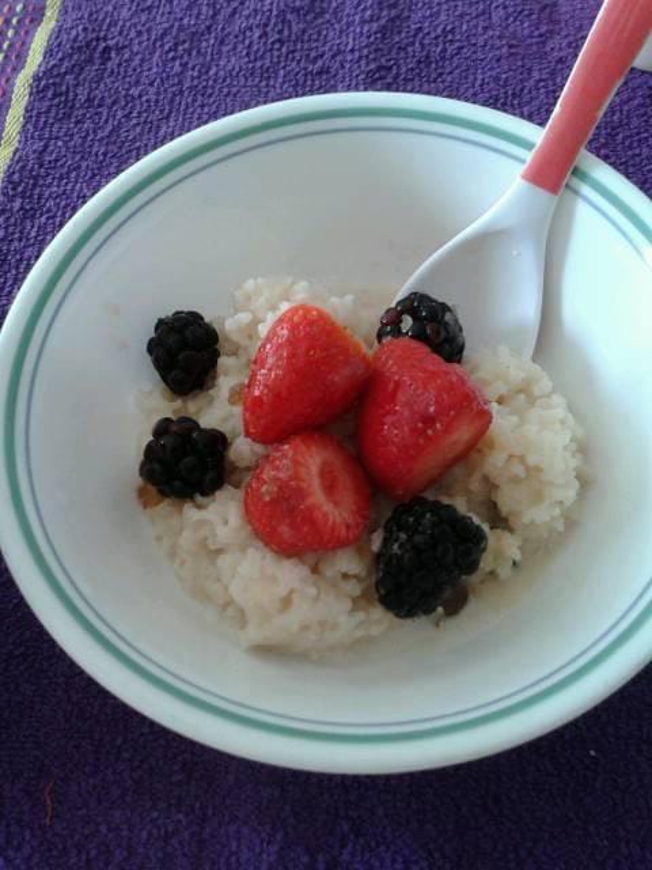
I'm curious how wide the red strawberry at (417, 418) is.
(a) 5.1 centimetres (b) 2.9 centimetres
b
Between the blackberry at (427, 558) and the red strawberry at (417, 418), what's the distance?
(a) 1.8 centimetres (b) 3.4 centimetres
b
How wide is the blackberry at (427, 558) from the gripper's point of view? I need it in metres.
0.020 metres
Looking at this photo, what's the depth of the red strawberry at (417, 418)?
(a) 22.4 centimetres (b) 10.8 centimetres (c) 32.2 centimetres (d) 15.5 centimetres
c
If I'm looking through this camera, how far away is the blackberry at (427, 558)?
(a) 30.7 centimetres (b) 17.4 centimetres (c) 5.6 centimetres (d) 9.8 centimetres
a
